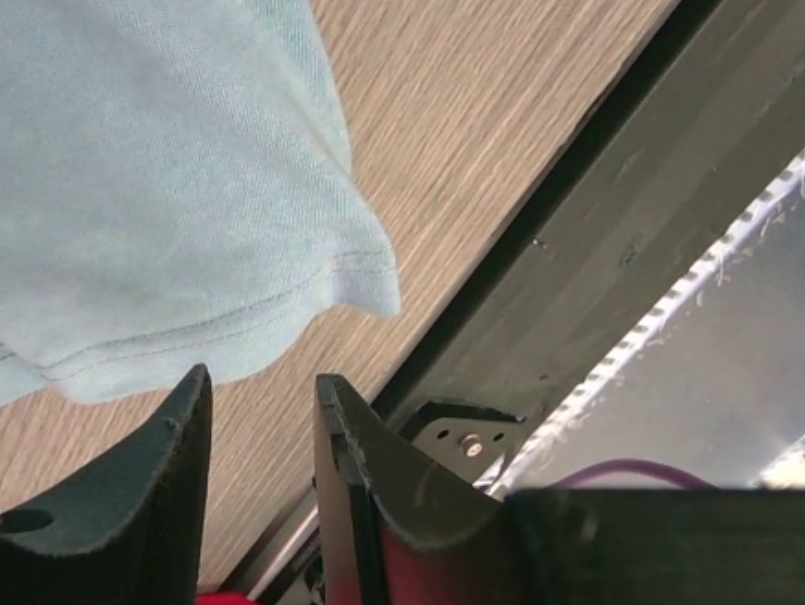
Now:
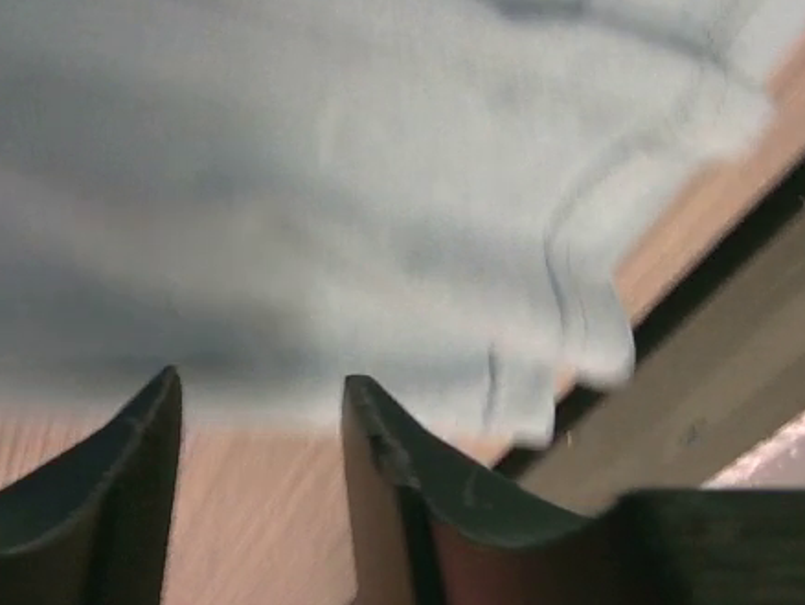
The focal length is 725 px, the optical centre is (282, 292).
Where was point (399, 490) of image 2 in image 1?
on the gripper
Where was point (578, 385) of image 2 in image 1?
[551, 163]
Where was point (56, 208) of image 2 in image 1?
out of view
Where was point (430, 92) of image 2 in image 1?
out of view
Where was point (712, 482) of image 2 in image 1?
[635, 330]
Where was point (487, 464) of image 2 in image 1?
[463, 265]
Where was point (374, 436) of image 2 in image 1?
on the gripper
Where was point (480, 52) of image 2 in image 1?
out of view
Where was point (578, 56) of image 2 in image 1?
out of view
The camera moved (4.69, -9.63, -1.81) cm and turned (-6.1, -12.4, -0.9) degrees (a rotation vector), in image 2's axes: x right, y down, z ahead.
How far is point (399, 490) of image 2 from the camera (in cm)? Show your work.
Same point in image 1: it moves with the camera, so can't triangulate
Depth by eye ≈ 8.5 cm
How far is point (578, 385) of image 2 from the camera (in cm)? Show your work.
Same point in image 1: (551, 163)
Lens distortion: small
Without the rotation = (551, 163) rotated by (6.1, 12.4, 0.9) degrees = (762, 67)
Disparity in y = 67 − 385 = -318 px
Pixels from centre = 67 − 292 = -225 px
Depth = (focal length × move down − pixels from centre × move ahead) / disparity = (725 × (-9.63) − (-225) × (-1.81)) / (-318) = (-6981.75 − 407.25) / (-318) = -7389 / (-318) = 23.2 cm
